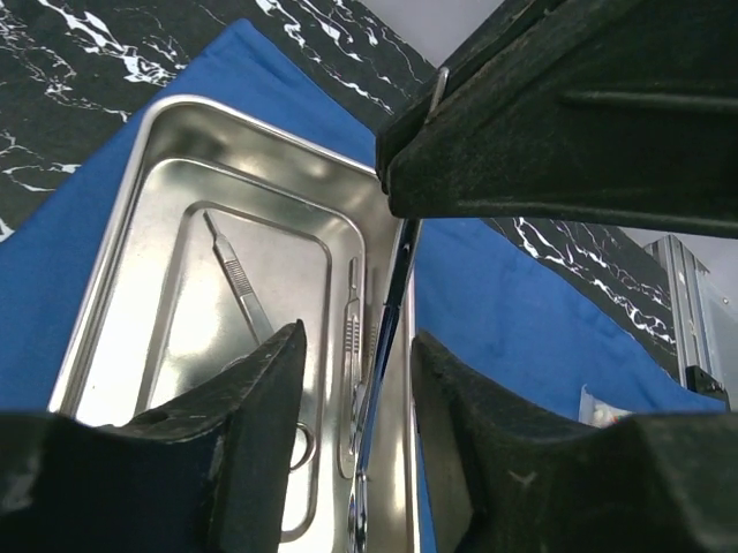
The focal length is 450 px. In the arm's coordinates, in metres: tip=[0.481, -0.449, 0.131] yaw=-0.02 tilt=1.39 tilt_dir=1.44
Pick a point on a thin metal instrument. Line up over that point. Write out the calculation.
Thin metal instrument: pixel (393, 305)
Going straight down, the gripper lands at: (354, 336)
Error right in the picture ≈ -0.006 m (as if seen from straight overhead; perspective puts the point's pixel right of the landing spot)
Error up in the picture ≈ -0.001 m
Picture right, in the arm's axes = (cos(yaw), sin(yaw)) = (cos(-0.02), sin(-0.02)) = (1.000, -0.020)
Picture up, in the arm's axes = (-sin(yaw), cos(yaw)) = (0.020, 1.000)
Move = error right × picture right + error up × picture up = -0.006 × (1.000, -0.020) + (-0.001) × (0.020, 1.000) = (-0.006, -0.001) m
Goal = tip + move = (0.481, -0.449) + (-0.006, -0.001) = (0.475, -0.450) m
Distance to move = √((-0.006)² + (-0.001)²) = 0.006 m
Lined up already (within 0.02 m)? 0.006 < 0.02, so yes
